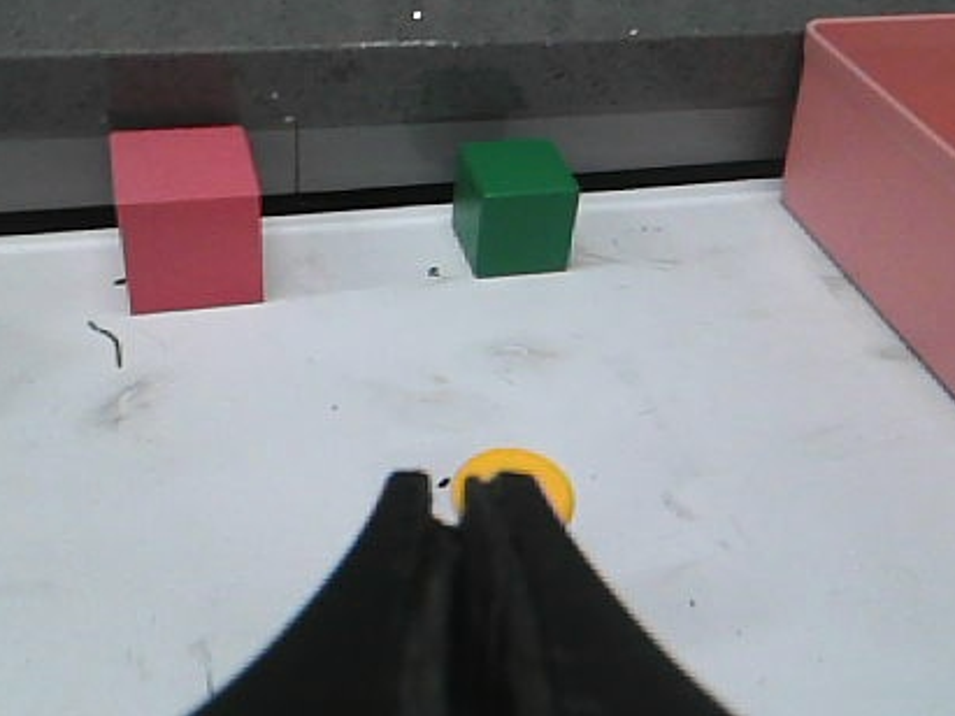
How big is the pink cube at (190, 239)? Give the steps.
Real size ≈ 8.0 cm
Endpoints: (181, 131), (197, 307)
Size in pixels = √((197 − 181)² + (307 − 131)²) = 177 px
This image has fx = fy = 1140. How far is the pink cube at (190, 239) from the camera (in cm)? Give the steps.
Depth = focal length × real size / size in pixels = 1140 × 8.0 / 177 = 51.5 cm
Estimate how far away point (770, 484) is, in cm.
46.4
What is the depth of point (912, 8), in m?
0.628
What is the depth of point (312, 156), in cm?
56.6
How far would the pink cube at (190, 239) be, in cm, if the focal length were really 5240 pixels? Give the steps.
Depth = focal length × real size / size in pixels = 5240 × 8.0 / 177 = 236.8 cm
